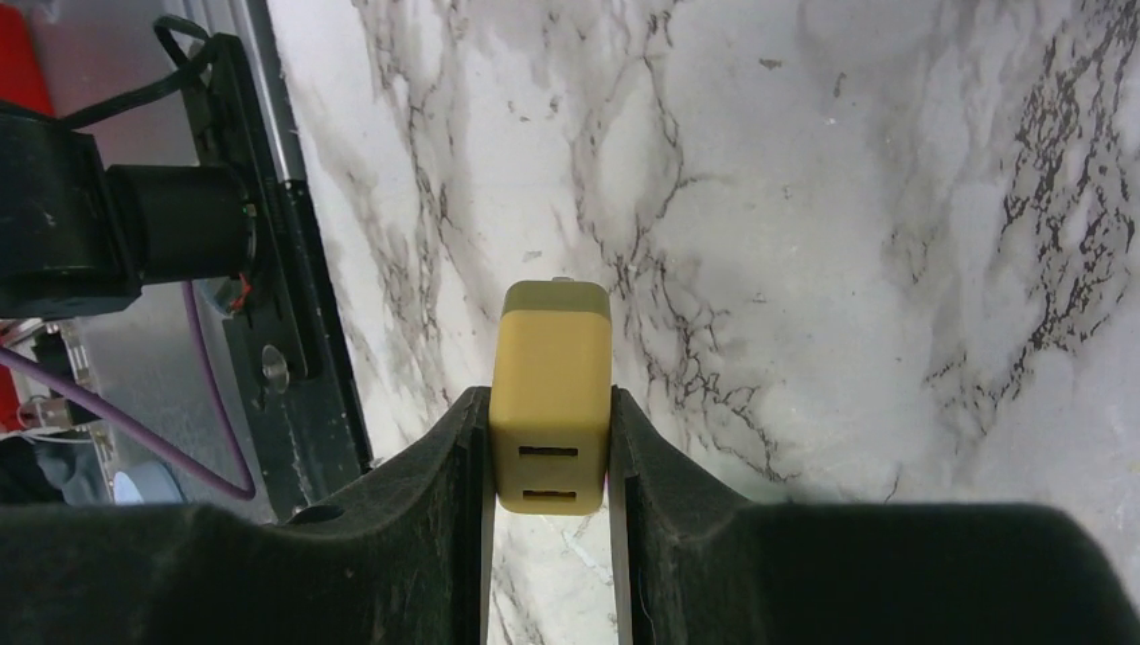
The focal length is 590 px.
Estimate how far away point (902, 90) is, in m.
0.140
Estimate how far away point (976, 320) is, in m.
0.139
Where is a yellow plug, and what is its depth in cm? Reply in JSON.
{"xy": [555, 332], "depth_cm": 13.3}
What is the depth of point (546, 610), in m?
0.255
